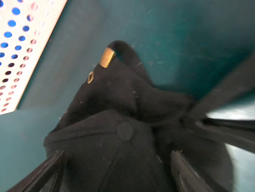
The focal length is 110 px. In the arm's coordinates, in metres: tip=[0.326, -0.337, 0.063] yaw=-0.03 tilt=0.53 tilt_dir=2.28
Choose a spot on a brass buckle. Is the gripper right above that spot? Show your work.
Brass buckle: at (107, 57)
Going straight down, the gripper lands at: (132, 132)
Offset right in the picture: about -0.030 m
Offset up in the picture: about 0.089 m
Picture right, in the arm's axes = (cos(yaw), sin(yaw)) = (cos(-0.03), sin(-0.03)) = (1.000, -0.030)
Picture up, in the arm's axes = (-sin(yaw), cos(yaw)) = (0.030, 1.000)
Move = offset right * picture right + offset up * picture up = -0.030 * (1.000, -0.030) + 0.089 * (0.030, 1.000) = (-0.027, 0.090) m
New position = tip + move = (0.326, -0.337) + (-0.027, 0.090) = (0.299, -0.247) m
Distance to move = sqrt((-0.027)^2 + 0.090^2) = 0.094 m
Lined up (within 0.02 m)? 0.094 >= 0.02, so no
